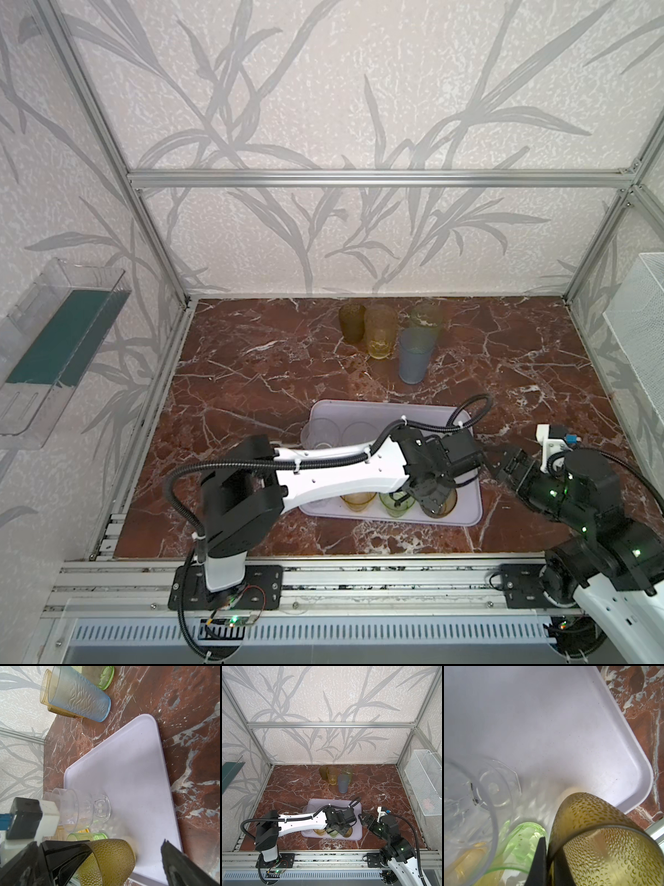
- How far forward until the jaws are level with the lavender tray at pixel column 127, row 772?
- approx. 173 millimeters
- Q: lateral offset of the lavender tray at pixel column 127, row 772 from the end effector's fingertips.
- right 63 millimeters
